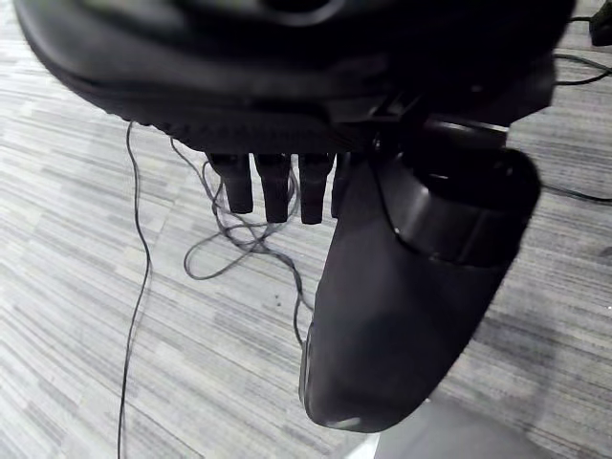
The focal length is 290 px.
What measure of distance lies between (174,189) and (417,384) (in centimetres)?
88.4

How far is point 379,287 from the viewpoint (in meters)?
0.067

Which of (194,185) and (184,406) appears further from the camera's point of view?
(194,185)

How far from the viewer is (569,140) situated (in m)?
0.611

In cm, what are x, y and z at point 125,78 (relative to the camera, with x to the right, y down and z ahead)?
(-3.0, -2.5, 4.6)

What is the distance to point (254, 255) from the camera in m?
0.696

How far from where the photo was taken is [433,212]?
0.050 metres

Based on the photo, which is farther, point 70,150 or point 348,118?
point 70,150

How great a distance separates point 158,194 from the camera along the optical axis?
842 millimetres

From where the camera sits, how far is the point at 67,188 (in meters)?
0.971

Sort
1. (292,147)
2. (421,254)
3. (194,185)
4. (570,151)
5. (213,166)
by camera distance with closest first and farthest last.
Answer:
(421,254)
(292,147)
(213,166)
(570,151)
(194,185)

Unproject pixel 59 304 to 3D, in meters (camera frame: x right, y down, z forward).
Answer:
(-0.757, 0.189, 0.851)

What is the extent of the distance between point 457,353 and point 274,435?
2.090ft

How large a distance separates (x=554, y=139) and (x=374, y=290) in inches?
30.47

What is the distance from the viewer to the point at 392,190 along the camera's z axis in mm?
57

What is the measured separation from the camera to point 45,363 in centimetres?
81.2

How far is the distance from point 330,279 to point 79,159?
124.7 cm

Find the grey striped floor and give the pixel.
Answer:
(86, 288)
